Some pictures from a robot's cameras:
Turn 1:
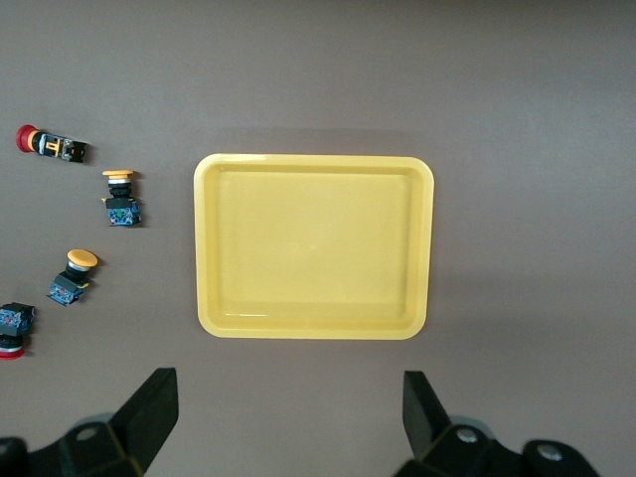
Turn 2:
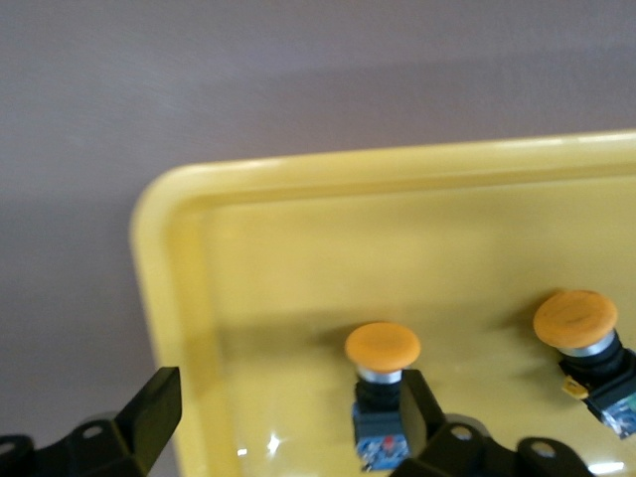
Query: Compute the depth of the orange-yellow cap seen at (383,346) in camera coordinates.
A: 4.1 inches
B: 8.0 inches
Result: B
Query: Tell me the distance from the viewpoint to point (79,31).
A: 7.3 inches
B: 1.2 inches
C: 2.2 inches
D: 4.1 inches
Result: A
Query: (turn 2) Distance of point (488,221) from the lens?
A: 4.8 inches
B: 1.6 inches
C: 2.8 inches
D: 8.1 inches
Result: D
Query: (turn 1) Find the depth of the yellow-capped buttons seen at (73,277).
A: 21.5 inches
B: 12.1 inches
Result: A
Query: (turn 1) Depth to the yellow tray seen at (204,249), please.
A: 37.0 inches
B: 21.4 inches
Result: B
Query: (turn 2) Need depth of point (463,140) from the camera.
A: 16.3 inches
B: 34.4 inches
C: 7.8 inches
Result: C
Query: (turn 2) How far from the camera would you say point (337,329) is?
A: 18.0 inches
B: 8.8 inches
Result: B
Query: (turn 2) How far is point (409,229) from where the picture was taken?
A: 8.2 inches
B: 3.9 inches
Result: A
